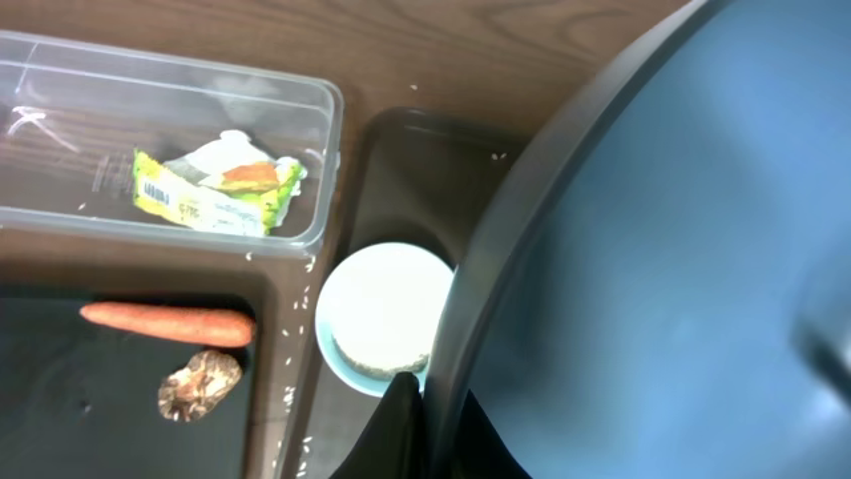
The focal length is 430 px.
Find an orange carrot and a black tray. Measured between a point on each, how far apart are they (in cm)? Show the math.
Orange carrot: at (220, 327), depth: about 33.9 cm
Black tray: at (435, 160), depth: about 42.7 cm
Difference across the image: about 22.6 cm
Depth difference = 42.7 - 33.9 = 8.8 cm
Total distance = sqrt(difference across the image^2 + depth difference^2) = sqrt(22.6^2 + 8.8^2) = 24.3 cm
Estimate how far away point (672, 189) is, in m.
0.128
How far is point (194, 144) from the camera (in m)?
0.398
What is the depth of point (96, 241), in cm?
37.1
